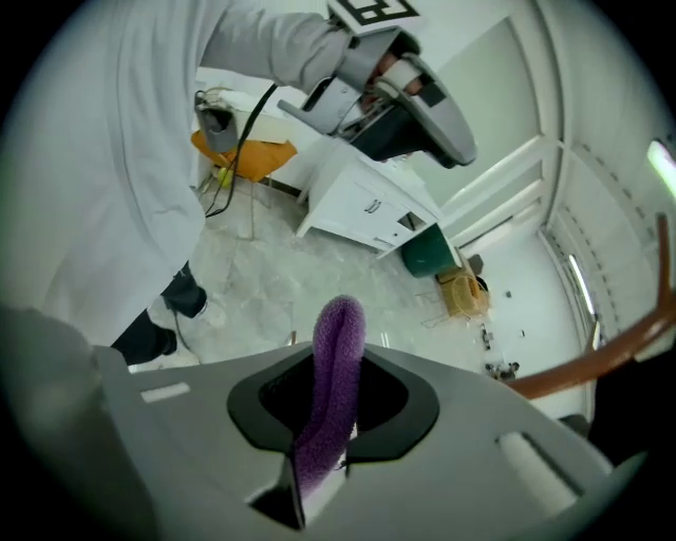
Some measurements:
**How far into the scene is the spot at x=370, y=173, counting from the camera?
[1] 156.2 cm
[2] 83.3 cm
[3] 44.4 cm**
2

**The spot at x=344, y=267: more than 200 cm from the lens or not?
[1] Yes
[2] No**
2

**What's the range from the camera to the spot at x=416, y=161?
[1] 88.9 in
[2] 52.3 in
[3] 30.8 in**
2

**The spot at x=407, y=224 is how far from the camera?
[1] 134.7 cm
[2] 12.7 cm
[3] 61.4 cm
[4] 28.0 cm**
1

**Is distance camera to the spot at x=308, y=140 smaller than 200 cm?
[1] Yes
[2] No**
1

